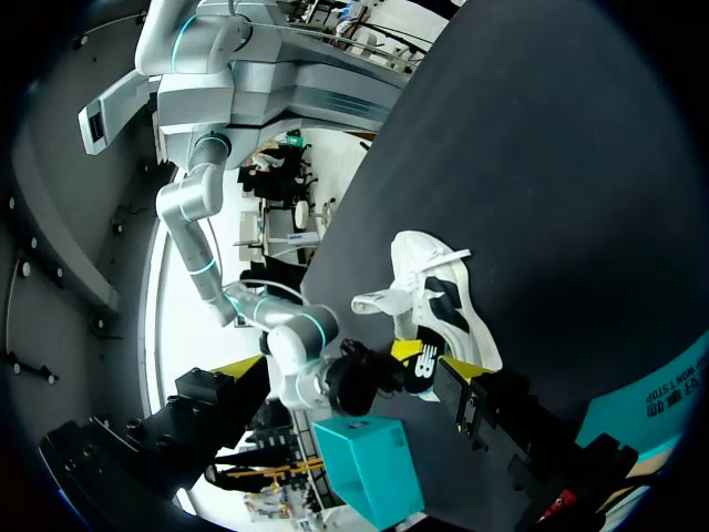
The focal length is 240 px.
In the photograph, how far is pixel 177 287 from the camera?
285.1 cm

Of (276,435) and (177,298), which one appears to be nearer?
(276,435)

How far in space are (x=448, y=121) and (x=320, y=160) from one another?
129.77 inches

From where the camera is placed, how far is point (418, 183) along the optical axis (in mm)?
416

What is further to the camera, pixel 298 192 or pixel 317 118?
pixel 298 192

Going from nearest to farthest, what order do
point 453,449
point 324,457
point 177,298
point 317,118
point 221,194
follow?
point 453,449, point 221,194, point 324,457, point 317,118, point 177,298

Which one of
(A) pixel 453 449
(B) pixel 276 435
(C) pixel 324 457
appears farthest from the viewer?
(B) pixel 276 435

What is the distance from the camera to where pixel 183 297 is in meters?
2.828

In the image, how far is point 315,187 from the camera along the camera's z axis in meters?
3.461

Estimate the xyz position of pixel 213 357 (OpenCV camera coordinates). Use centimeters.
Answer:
(-191.1, 117.5, 265.4)

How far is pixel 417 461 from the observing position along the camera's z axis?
16.10 inches

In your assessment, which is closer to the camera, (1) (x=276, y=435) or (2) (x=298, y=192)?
(1) (x=276, y=435)

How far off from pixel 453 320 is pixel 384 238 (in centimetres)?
28.8

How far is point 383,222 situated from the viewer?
1.740 ft

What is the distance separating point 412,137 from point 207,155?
548 millimetres

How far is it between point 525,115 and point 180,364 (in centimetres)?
372.9

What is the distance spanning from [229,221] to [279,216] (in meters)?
0.921

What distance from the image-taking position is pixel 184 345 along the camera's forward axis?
2.547 metres

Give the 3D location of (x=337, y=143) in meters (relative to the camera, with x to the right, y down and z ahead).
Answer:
(-0.197, -1.657, 2.706)

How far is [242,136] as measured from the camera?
1.993 ft

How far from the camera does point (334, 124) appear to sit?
80.4cm

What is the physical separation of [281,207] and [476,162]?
12.336 ft

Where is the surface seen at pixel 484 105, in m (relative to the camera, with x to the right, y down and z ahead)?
(0.206, -0.259, 0.254)
